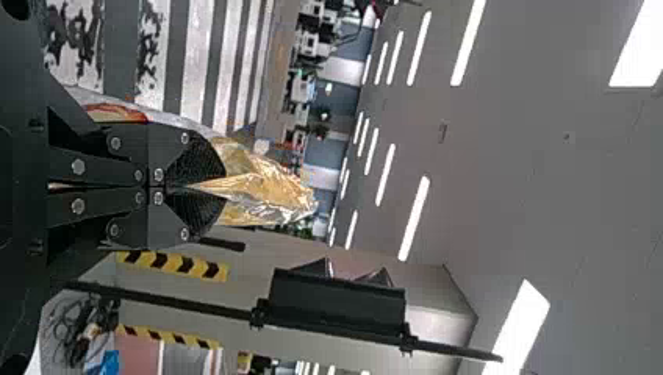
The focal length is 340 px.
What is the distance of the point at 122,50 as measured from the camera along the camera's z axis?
201.0 centimetres

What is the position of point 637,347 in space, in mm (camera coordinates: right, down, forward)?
(1221, 648, 1348)

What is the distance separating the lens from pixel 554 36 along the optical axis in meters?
2.33

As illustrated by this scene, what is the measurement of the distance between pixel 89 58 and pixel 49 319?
1.43 meters

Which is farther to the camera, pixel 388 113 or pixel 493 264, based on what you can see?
pixel 388 113

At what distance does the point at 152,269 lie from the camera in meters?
2.43

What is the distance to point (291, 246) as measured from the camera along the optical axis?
3064mm

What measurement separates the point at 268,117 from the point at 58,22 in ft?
17.61

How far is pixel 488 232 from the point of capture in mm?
2639

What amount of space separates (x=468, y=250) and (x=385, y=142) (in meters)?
4.70

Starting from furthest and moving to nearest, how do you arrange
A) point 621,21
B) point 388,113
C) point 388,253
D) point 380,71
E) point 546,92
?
point 380,71, point 388,113, point 388,253, point 546,92, point 621,21

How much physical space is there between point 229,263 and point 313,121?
12.67 metres

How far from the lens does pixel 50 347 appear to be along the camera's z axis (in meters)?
1.91

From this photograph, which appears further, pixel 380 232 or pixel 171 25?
pixel 380 232

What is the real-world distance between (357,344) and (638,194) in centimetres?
205.0

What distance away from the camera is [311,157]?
15.81 metres

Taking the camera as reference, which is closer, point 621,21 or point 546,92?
point 621,21

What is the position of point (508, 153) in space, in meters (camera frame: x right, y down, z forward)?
(1.359, -0.246, 2.590)

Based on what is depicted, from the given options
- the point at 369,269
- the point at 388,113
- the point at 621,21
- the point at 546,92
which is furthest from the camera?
the point at 388,113

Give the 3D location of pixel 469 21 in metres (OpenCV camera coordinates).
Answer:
(1.599, -1.913, 3.899)

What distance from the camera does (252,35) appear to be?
485.5cm

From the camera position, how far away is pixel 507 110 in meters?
2.74

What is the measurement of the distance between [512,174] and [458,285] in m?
1.06
